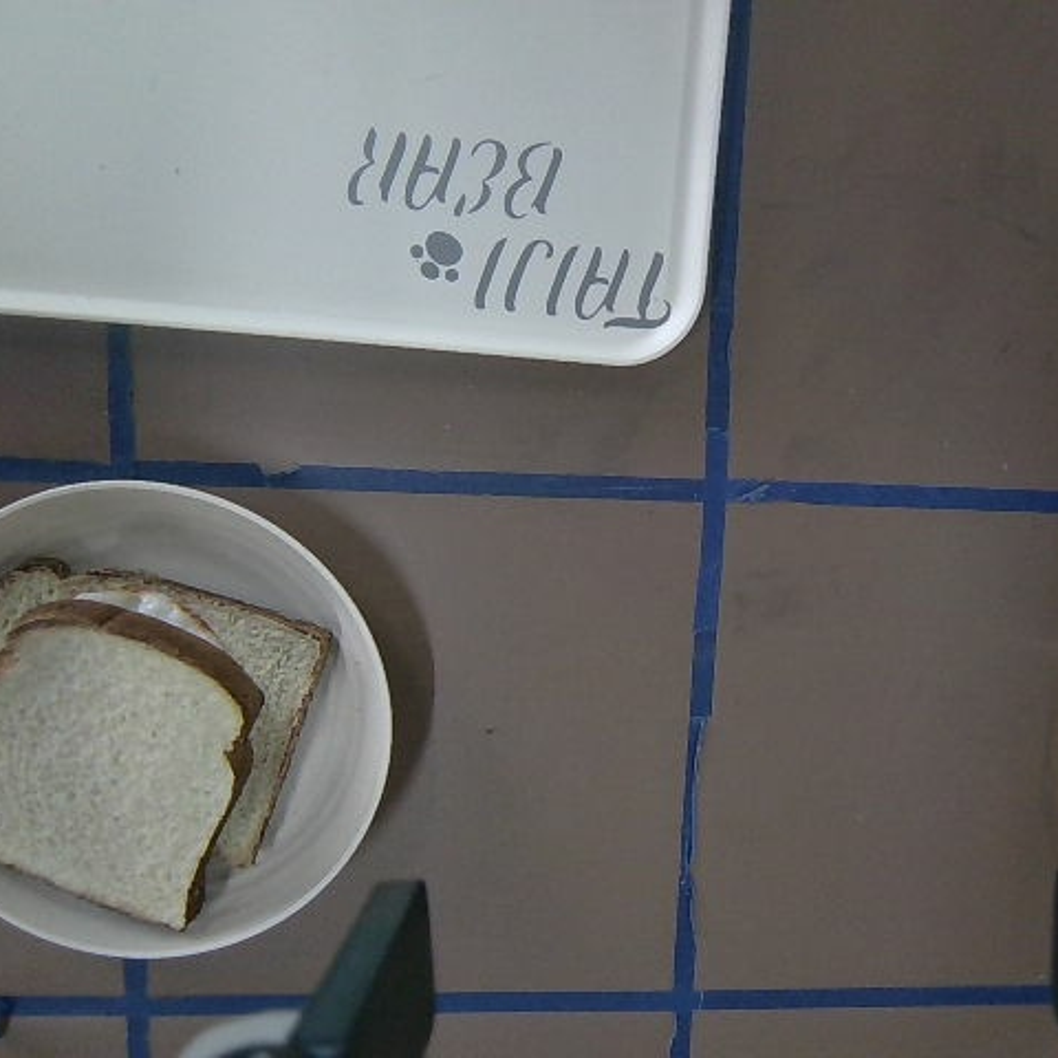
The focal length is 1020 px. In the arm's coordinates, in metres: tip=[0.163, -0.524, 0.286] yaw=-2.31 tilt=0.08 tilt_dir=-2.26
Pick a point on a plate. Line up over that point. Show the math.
Plate: at (181, 534)
Where the gripper would land: (634, 604)
Error right in the picture ≈ -0.186 m
Error up in the picture ≈ 0.036 m
Picture right, in the arm's axes = (cos(yaw), sin(yaw)) = (cos(-2.31), sin(-2.31)) = (-0.674, -0.739)
Picture up, in the arm's axes = (-sin(yaw), cos(yaw)) = (0.739, -0.674)
Move = error right × picture right + error up × picture up = -0.186 × (-0.674, -0.739) + 0.036 × (0.739, -0.674) = (0.152, 0.113) m
Target = tip + move = (0.163, -0.524) + (0.152, 0.113) = (0.315, -0.411) m
Length of the move = √(0.152² + 0.113²) = 0.189 m
Lined up already (within 0.02 m)? 0.189 ≥ 0.02, so no
